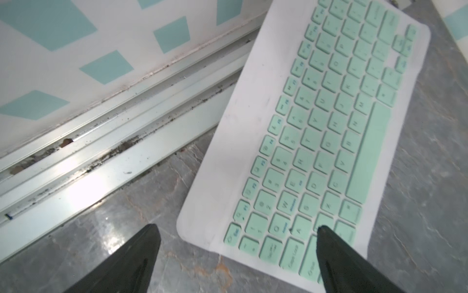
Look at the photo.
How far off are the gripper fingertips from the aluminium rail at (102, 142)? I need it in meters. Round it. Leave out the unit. 0.13
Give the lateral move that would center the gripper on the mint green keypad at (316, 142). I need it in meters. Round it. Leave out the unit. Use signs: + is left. -0.07
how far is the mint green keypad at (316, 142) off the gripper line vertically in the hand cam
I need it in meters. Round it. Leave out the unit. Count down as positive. -0.03
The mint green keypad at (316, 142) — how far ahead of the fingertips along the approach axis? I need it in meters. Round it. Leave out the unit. 0.06
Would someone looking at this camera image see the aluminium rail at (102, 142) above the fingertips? yes
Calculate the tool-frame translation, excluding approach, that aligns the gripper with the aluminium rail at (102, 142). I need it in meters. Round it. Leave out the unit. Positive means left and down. 0.11, -0.03
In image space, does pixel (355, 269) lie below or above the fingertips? below
